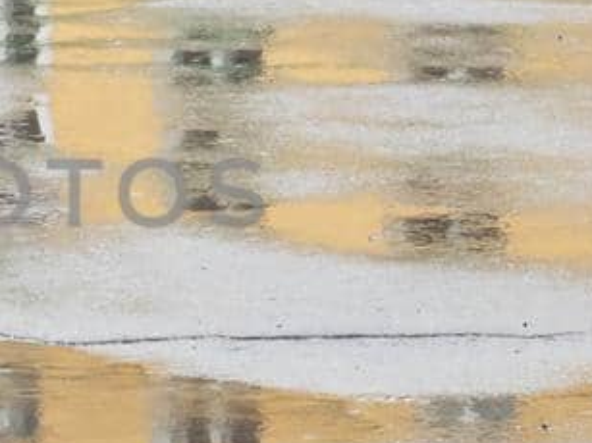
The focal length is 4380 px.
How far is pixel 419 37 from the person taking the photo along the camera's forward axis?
44.0 ft

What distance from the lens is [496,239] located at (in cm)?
971

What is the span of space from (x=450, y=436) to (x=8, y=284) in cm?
172

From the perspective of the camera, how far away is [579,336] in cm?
861

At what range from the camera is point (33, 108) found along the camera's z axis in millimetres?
11836

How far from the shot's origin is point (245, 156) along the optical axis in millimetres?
10918

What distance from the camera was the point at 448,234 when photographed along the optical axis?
9768 mm

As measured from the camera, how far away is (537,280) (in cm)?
921

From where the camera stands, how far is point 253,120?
11563 mm

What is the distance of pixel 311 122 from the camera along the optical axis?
11533 millimetres

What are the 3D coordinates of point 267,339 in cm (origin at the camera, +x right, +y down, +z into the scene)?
(-6, 23, 851)

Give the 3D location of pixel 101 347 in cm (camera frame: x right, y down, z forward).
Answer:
(-37, 24, 841)

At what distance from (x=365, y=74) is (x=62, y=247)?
3.08m

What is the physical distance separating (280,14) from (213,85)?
1.71 meters

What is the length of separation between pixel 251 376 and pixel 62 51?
5.03m

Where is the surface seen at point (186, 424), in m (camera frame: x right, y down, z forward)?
(-0.19, 0.36, 7.68)
